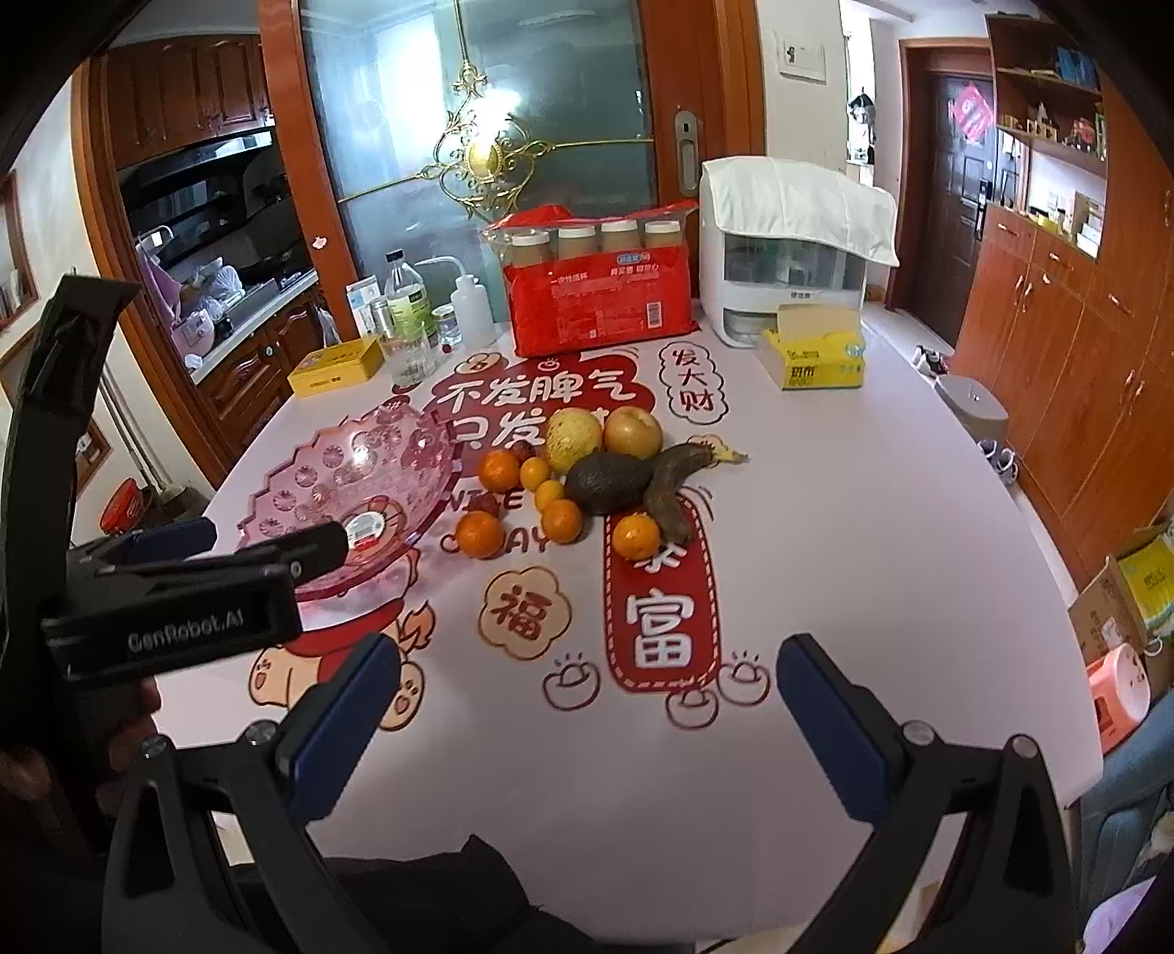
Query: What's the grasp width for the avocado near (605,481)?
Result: 75mm
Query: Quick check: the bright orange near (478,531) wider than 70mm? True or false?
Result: false
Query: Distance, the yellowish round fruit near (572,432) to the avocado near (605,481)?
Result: 67mm
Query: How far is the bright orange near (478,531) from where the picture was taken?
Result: 401mm
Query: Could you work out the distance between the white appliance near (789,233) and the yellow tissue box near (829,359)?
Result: 183mm
